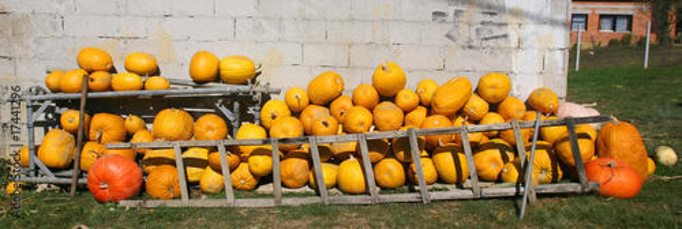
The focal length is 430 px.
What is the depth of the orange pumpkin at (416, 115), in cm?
599.2
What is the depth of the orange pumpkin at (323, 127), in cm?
561.7
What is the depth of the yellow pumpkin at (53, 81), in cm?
609.0
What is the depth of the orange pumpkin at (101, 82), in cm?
598.6
